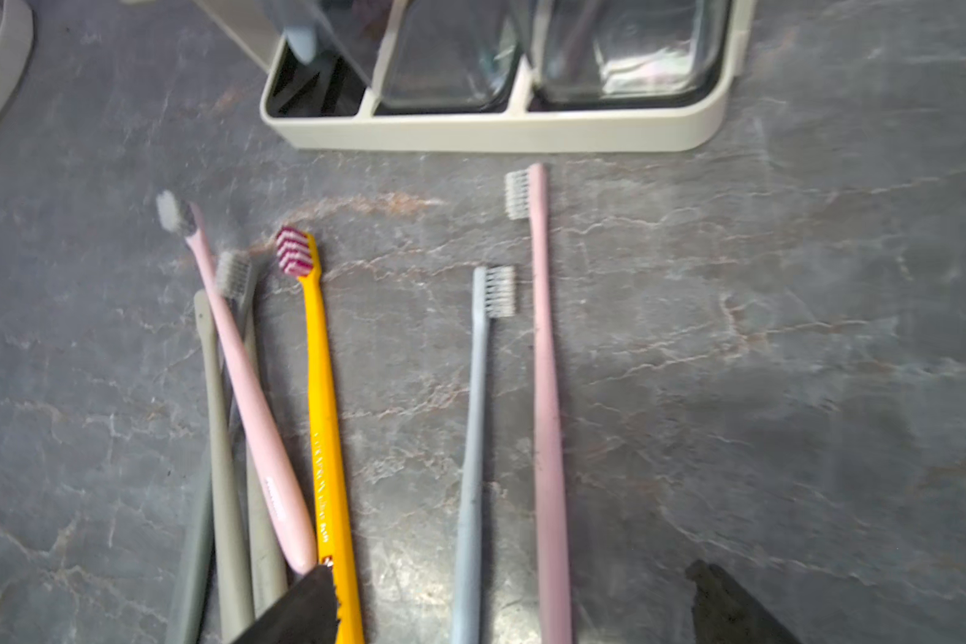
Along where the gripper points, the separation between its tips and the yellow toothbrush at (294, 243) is 0.135 m.
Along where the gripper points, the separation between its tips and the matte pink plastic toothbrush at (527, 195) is 0.120 m.
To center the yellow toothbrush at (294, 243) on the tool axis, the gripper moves 0.105 m to the left and 0.045 m up.
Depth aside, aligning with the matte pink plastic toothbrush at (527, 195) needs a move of 0.005 m to the right and 0.067 m up.
